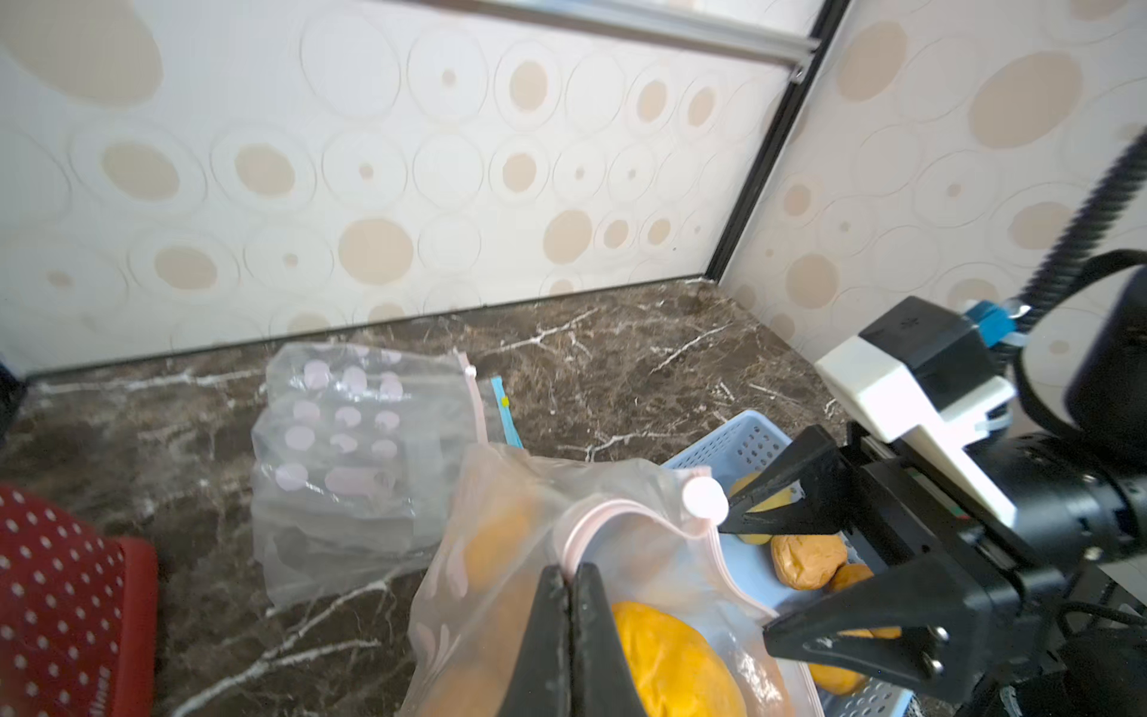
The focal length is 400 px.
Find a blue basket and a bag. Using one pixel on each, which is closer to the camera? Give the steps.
Blue basket: pixel (742, 446), depth ≈ 54.8 cm
Bag: pixel (364, 431), depth ≈ 43.2 cm
Compare the depths: 43.2 < 54.8
Answer: bag
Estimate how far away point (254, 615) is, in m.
0.352
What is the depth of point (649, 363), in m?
0.693
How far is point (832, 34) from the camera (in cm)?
71.9
